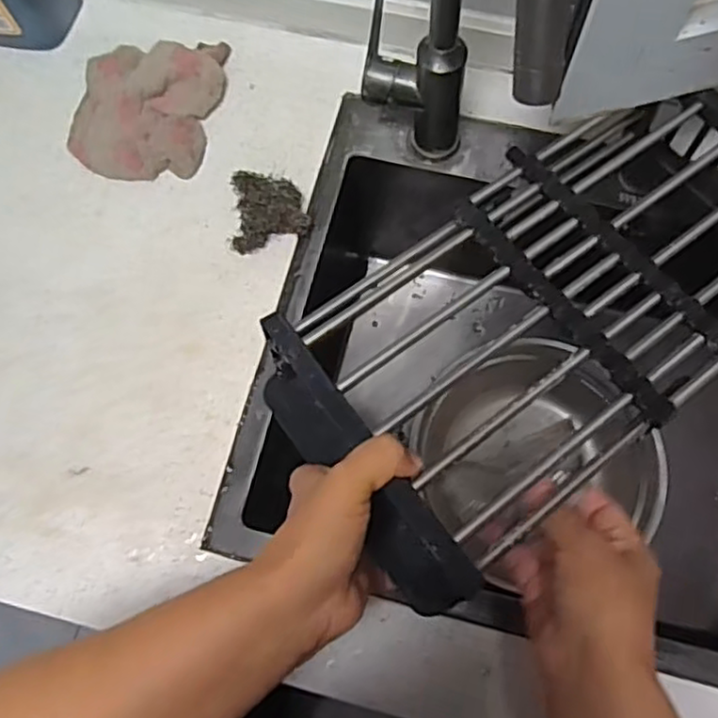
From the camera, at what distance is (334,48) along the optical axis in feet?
2.297

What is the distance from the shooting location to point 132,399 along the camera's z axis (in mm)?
599

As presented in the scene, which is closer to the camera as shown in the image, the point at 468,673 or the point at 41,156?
the point at 468,673

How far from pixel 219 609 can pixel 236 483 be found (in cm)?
24.1

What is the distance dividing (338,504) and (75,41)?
0.609 m

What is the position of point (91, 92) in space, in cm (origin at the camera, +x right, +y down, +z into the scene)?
(-26.9, -26.9, 68.5)

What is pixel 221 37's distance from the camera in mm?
714

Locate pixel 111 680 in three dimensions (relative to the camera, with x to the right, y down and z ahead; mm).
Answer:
(-109, 141, 322)

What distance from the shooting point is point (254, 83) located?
69.0cm

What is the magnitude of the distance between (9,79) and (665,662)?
0.830 m

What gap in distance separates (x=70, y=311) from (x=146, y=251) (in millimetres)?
85

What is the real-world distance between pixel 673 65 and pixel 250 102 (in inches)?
15.82

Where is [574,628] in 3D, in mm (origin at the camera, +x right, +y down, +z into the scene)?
(111, 137, 367)

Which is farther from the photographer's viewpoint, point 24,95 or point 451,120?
point 24,95

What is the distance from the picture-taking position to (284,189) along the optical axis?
2.057ft

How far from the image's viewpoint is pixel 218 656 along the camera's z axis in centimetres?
33.3

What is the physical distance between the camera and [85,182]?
0.660 metres

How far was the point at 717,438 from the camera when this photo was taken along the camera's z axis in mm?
996

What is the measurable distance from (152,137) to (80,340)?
20.6cm

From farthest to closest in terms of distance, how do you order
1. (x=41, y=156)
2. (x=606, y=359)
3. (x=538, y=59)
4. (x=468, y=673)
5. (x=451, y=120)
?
(x=41, y=156), (x=451, y=120), (x=468, y=673), (x=606, y=359), (x=538, y=59)

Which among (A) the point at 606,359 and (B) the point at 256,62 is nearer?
(A) the point at 606,359

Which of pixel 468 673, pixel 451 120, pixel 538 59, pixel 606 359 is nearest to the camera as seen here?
pixel 538 59

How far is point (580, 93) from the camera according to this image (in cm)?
44.9
